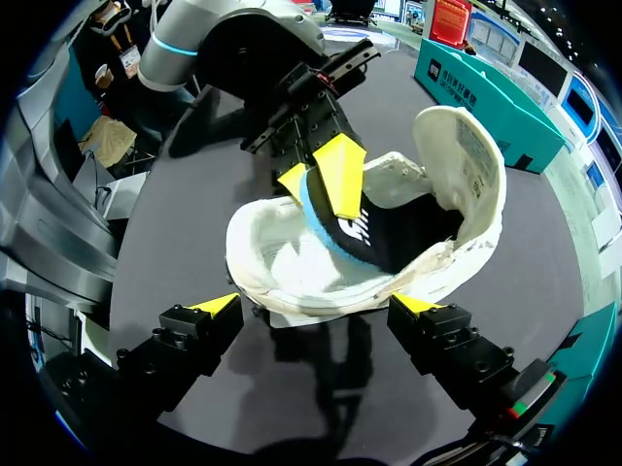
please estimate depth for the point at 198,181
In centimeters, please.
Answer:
26.6 cm
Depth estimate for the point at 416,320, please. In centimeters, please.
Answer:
7.1 cm
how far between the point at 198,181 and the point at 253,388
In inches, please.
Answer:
10.9 in
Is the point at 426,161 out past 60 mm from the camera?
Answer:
yes
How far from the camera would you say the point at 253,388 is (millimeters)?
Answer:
146 mm
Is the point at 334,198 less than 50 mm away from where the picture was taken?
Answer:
no
